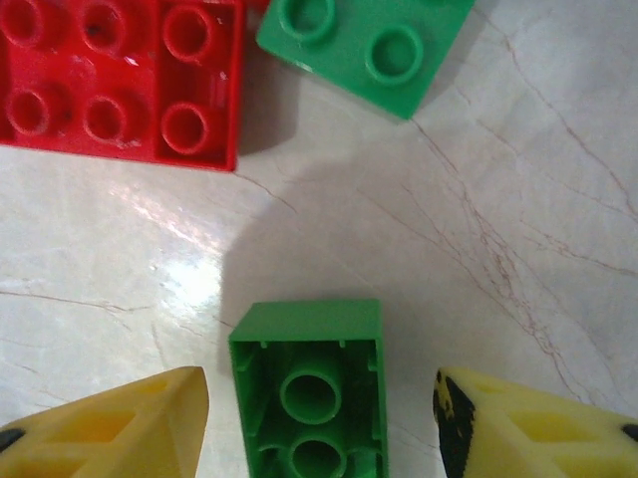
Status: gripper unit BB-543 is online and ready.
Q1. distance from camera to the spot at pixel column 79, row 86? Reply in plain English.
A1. 7.6 centimeters or so.

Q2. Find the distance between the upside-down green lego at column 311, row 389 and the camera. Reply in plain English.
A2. Close to 9.0 centimeters.

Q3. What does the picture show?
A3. Red and green toy building bricks lie on a pale, veined surface, with yellow gripper fingers at the lower edges.

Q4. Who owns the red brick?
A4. Can't tell from the photo.

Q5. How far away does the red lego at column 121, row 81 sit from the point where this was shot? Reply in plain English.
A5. The depth is 7.6 centimeters.

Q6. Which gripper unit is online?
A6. BB-543

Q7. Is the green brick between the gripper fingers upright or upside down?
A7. Upside down, hollow side showing.

